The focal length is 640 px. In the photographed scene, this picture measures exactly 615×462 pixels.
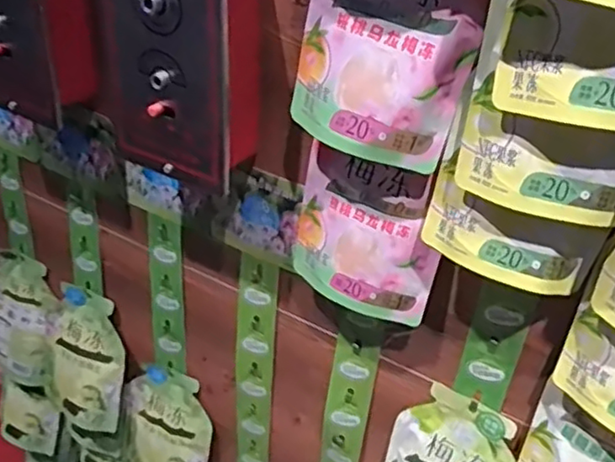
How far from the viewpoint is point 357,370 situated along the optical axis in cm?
65.1

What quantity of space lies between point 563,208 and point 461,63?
117mm

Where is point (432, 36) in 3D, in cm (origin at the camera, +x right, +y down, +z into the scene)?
(8.6, -13.2, 41.7)

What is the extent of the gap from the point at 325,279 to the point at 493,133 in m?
0.219

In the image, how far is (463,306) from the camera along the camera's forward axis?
53.9cm

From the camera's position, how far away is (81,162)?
0.748 meters

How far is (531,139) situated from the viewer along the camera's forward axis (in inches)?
15.54

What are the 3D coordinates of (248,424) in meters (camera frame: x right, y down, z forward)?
(-0.067, 0.230, 0.800)

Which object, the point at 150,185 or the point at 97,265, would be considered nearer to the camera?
the point at 150,185

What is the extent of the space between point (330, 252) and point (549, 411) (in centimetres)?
22.8

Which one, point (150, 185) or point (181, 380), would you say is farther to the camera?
point (181, 380)

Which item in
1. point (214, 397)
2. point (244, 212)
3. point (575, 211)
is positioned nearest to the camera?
point (575, 211)

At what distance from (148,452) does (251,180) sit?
0.486 m

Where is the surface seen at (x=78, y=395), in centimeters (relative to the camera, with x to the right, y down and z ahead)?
(-30.6, 22.0, 92.0)

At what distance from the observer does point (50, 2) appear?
580 mm

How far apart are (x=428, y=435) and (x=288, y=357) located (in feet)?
0.553

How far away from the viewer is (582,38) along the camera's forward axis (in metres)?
0.349

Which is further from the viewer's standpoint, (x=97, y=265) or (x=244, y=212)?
(x=97, y=265)

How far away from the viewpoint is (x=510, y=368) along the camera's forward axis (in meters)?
0.549

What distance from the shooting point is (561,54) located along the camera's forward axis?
1.168 feet

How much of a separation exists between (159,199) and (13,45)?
203 millimetres

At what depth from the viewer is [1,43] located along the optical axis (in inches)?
24.50

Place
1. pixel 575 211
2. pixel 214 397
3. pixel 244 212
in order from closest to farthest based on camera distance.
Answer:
pixel 575 211
pixel 244 212
pixel 214 397
